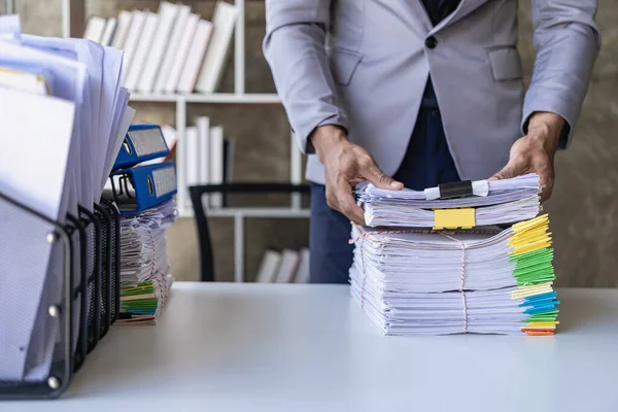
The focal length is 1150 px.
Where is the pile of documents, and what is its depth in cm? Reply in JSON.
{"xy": [456, 264], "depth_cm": 146.8}
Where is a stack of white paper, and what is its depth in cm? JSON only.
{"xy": [426, 201], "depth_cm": 146.3}
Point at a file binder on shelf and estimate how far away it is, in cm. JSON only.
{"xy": [143, 186], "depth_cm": 151.5}
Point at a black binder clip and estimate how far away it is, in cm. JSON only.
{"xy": [455, 190], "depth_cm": 145.4}
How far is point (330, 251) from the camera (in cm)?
213.5
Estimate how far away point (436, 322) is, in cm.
146.8
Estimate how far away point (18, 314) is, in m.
1.19
